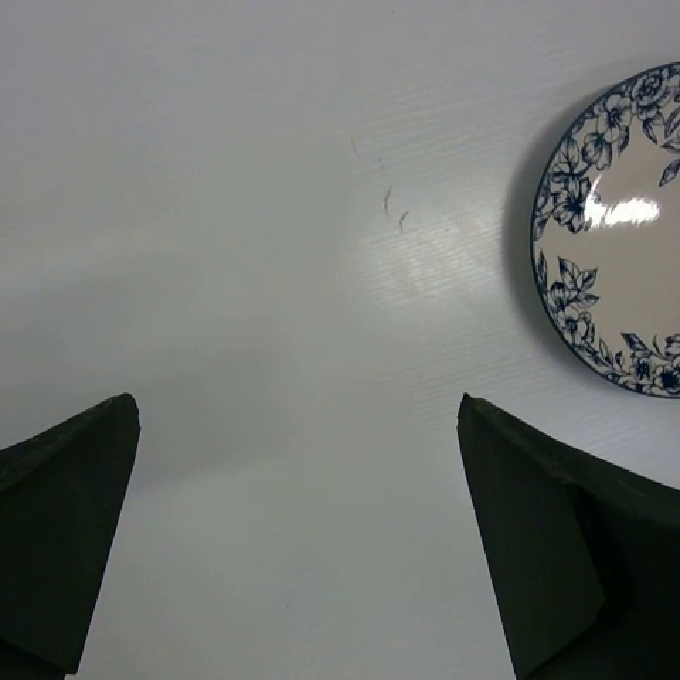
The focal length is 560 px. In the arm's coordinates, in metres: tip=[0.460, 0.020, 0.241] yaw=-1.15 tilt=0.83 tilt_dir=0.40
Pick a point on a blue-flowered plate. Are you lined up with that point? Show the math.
Blue-flowered plate: pixel (650, 240)
Where the gripper would land if it went straight down: (303, 356)
Gap right in the image ≈ 0.235 m
Gap up in the image ≈ 0.075 m
Image right, in the arm's axes = (cos(yaw), sin(yaw)) = (cos(-1.15), sin(-1.15)) = (0.408, -0.913)
Image up, in the arm's axes = (-sin(yaw), cos(yaw)) = (0.913, 0.408)
Move = gap right × image right + gap up × image up = 0.235 × (0.408, -0.913) + 0.075 × (0.913, 0.408) = (0.164, -0.184) m
Target = tip + move = (0.460, 0.020) + (0.164, -0.184) = (0.624, -0.164) m
Length of the move = √(0.164² + (-0.184)²) = 0.246 m
Lined up (within 0.02 m)? 0.246 ≥ 0.02, so no
